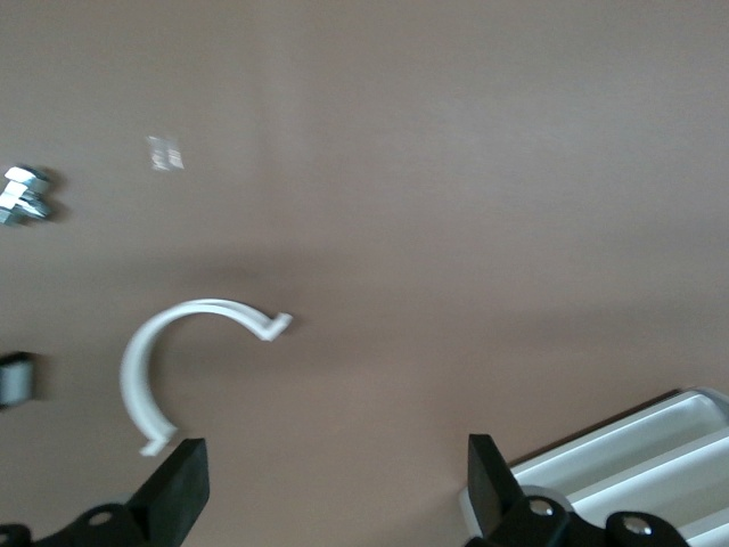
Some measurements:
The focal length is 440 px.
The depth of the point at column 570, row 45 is 0.407 m.
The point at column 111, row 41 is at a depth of 0.392 m.
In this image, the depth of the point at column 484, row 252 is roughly 0.438 m.
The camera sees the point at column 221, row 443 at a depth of 0.464 m.
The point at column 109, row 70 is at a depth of 0.396 m.
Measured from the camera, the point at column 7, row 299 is 0.429 m away.
